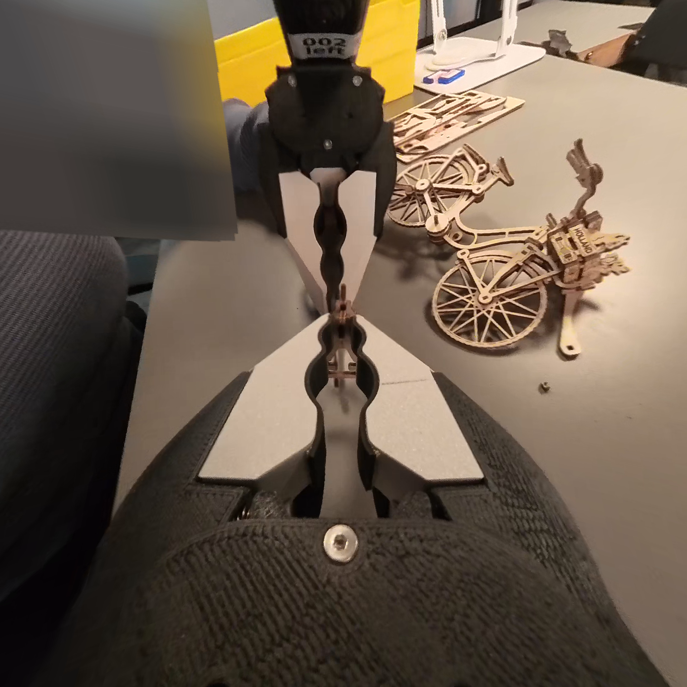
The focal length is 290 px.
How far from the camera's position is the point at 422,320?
0.200 metres

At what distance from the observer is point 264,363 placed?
0.329 ft

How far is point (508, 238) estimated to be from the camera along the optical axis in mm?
191

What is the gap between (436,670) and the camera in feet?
0.124

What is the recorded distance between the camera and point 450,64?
441 mm

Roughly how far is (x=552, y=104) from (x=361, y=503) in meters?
0.453

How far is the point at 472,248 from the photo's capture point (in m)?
0.200

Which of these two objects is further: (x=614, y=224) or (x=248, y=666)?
(x=614, y=224)

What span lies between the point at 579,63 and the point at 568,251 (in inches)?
16.06

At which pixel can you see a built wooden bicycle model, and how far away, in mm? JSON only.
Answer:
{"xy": [494, 282], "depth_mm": 183}

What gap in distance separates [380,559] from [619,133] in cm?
40.7

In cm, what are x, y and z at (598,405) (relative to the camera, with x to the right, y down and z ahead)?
(13.0, 3.2, 14.7)

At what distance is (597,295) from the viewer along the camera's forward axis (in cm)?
18.2

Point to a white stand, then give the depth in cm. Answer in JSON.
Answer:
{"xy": [479, 55], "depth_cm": 43.6}

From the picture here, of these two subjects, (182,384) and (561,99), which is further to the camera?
(561,99)

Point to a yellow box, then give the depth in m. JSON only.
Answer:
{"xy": [371, 55], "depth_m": 0.377}

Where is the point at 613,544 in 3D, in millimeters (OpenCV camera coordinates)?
(110, 82, 117)

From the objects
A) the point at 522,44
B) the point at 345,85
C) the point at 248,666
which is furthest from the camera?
the point at 522,44

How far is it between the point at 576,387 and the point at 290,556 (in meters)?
0.171

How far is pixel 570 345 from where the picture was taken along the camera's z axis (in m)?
0.164
